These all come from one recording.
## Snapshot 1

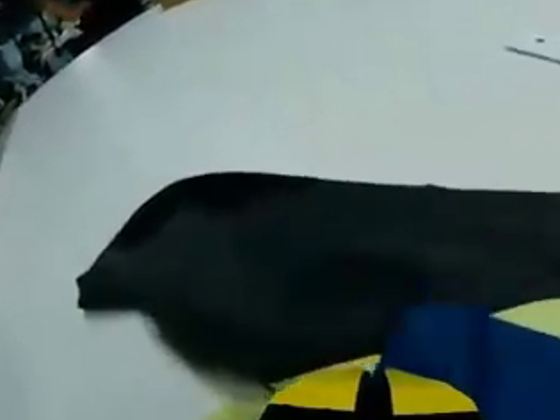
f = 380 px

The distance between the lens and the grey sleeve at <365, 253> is 182 mm.
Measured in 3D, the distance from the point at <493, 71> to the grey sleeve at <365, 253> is 198 mm.
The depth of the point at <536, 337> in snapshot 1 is 116 mm.
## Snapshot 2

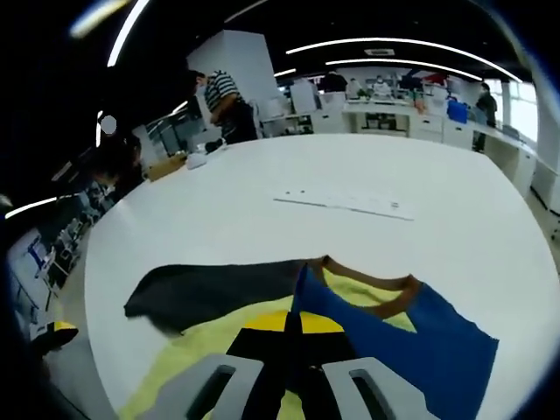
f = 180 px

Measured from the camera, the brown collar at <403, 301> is 167 mm away.
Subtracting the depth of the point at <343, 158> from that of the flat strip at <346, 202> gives -170 mm.
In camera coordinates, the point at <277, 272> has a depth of 248 mm.
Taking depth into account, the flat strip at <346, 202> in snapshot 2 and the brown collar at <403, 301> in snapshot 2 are 217 mm apart.
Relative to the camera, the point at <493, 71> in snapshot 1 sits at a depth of 254 mm.
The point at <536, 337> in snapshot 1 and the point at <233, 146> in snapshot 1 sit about 256 mm from each other.
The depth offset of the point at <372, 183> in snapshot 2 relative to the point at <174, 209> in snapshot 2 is -141 mm.
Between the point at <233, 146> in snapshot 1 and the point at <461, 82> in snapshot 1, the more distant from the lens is the point at <233, 146> in snapshot 1.
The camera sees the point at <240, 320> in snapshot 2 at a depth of 197 mm.
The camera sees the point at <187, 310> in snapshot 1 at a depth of 191 mm.
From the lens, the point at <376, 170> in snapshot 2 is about 415 mm away.
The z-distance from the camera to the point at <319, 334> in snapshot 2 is 80 mm.
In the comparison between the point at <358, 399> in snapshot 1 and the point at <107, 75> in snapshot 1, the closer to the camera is the point at <358, 399> in snapshot 1.
